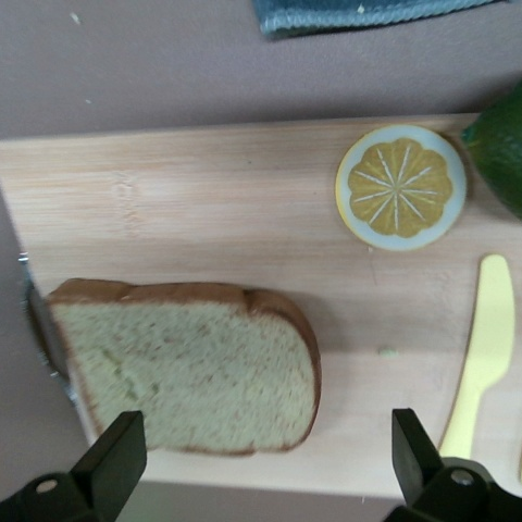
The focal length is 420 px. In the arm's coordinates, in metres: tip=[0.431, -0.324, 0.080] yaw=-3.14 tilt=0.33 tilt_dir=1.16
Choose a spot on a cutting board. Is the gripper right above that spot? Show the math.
Cutting board: at (231, 203)
Going straight down, the gripper lands at: (289, 334)
Gap right in the picture ≈ -0.031 m
Gap up in the picture ≈ 0.063 m
Picture right, in the arm's axes = (cos(yaw), sin(yaw)) = (cos(-3.14), sin(-3.14)) = (-1.000, -0.002)
Picture up, in the arm's axes = (-sin(yaw), cos(yaw)) = (0.002, -1.000)
Move = gap right × picture right + gap up × picture up = -0.031 × (-1.000, -0.002) + 0.063 × (0.002, -1.000) = (0.031, -0.063) m
New position = tip + move = (0.431, -0.324) + (0.031, -0.063) = (0.462, -0.387) m
Distance to move = √(0.031² + (-0.063)²) = 0.070 m
Lined up (within 0.02 m)? 0.070 ≥ 0.02, so no
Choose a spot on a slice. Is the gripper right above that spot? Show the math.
Slice: at (215, 361)
Going straight down, the gripper lands at: (289, 334)
Gap right in the picture ≈ -0.041 m
Gap up in the picture ≈ -0.022 m
Picture right, in the arm's axes = (cos(yaw), sin(yaw)) = (cos(-3.14), sin(-3.14)) = (-1.000, -0.002)
Picture up, in the arm's axes = (-sin(yaw), cos(yaw)) = (0.002, -1.000)
Move = gap right × picture right + gap up × picture up = -0.041 × (-1.000, -0.002) + (-0.022) × (0.002, -1.000) = (0.041, 0.022) m
New position = tip + move = (0.431, -0.324) + (0.041, 0.022) = (0.472, -0.302) m
Distance to move = √(0.041² + 0.022²) = 0.047 m
Lined up (within 0.02 m)? 0.047 ≥ 0.02, so no
